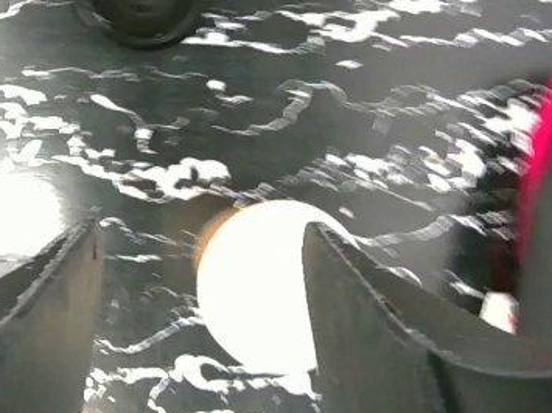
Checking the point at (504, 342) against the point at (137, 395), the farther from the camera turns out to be the point at (137, 395).
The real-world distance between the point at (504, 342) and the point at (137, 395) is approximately 357 millimeters.
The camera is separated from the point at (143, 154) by 387 millimeters.
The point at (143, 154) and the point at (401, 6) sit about 210 millimeters from each other.
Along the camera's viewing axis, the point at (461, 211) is 462 millimeters out.
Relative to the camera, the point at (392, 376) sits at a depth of 85 millimeters.
